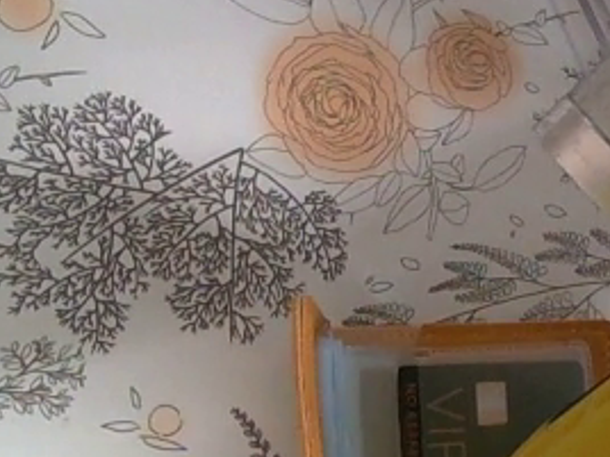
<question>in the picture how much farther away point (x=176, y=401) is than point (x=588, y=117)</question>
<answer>79 mm</answer>
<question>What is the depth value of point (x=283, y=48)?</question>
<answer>236 mm</answer>
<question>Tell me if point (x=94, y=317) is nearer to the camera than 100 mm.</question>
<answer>no</answer>
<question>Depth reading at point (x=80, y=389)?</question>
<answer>210 mm</answer>
